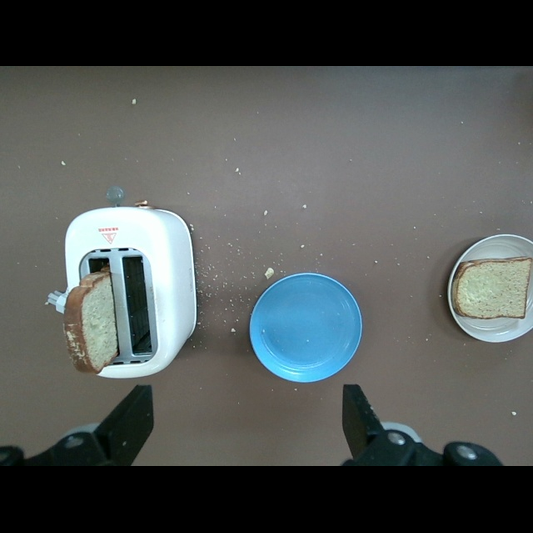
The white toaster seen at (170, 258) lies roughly 11.3 in from the fingertips.
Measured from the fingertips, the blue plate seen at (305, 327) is 16.8 in away.
